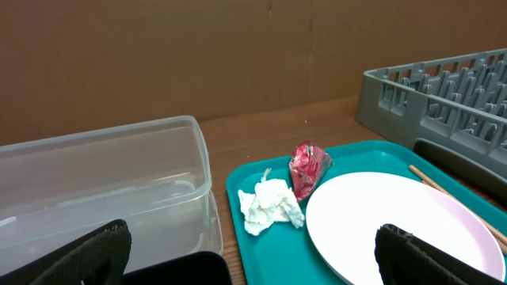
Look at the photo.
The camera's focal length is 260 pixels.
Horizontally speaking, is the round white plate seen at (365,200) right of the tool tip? yes
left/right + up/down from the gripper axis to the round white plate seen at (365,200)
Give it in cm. right by 14.5 centimeters, down by 14.1 centimeters
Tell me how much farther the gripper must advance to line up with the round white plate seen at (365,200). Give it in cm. 19.7 centimeters
